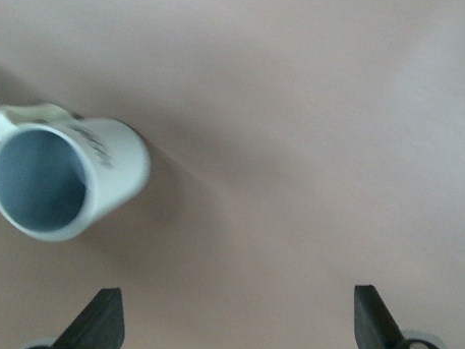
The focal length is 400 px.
From the wrist camera view, how far is the cup at (61,170) from the fingertips? Answer in a sentence.

From the fingertips, the distance to the cup at (61,170) comes to 9.2 in.

